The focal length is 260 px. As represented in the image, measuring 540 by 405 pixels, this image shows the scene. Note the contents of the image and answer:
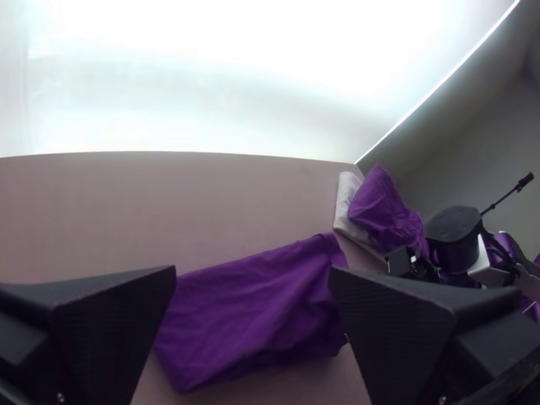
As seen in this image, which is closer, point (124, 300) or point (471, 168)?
point (124, 300)

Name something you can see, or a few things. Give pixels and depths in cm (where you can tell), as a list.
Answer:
- white cloth (343,201): 63.5 cm
- t-shirt (247,316)

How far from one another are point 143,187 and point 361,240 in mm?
491

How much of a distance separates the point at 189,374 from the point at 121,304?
25.9 centimetres

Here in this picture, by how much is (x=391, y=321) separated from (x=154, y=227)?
353mm

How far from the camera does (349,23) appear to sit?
1.591 ft

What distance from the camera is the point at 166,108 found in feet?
1.63

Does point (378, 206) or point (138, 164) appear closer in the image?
point (138, 164)

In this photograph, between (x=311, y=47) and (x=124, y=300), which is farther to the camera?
(x=311, y=47)

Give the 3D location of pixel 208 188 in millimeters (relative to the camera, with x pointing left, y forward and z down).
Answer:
(109, 453, -25)

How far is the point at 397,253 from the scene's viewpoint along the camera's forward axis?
0.28 m

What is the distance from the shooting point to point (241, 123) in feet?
2.13

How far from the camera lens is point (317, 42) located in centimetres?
51.0

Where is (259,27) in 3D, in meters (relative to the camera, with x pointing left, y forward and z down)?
(0.013, 0.423, -0.343)

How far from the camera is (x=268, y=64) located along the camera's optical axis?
51.7 centimetres

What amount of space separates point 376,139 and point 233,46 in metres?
0.85

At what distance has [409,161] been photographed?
165.6 cm

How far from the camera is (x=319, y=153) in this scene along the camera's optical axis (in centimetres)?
97.0
